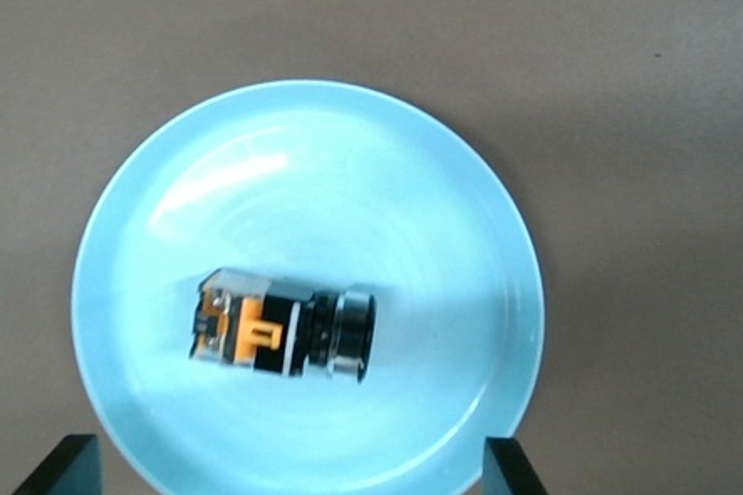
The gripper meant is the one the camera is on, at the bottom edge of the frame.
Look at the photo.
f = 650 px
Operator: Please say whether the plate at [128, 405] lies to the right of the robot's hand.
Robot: nope
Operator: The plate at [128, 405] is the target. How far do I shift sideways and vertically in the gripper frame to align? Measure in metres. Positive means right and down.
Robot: (-0.07, 0.02)
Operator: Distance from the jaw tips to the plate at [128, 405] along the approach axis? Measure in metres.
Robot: 0.10
